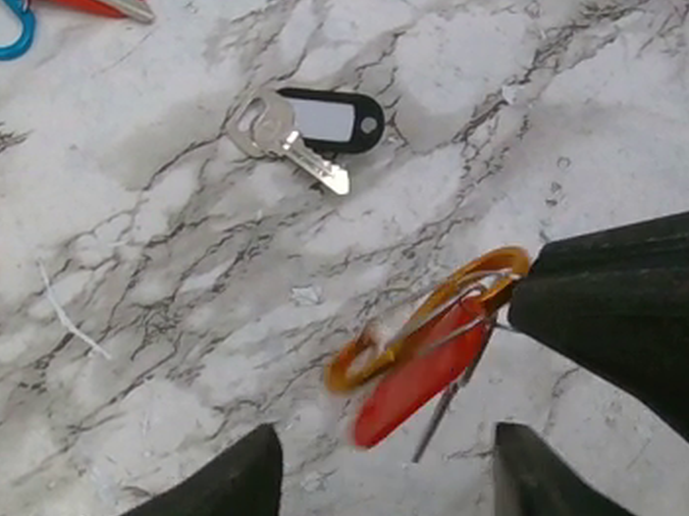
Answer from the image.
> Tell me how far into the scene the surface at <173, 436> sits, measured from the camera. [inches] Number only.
10.6
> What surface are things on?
They are on a white and grey surface with a marble pattern.
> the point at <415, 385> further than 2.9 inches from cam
Yes
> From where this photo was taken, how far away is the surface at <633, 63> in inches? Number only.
13.3
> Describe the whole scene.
A silver key with a black tag lies on a marble-patterned surface. Nearer the camera, a black gripper is at an orange carabiner with a red tag and a thin metal piece hanging by it. Parts of a blue item and a red item show at the top left corner.
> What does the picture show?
It shows a black gripper at an orange carabiner with a red tag, above a marble-patterned surface where a silver key with a black tag lies.
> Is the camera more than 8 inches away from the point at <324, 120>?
Yes
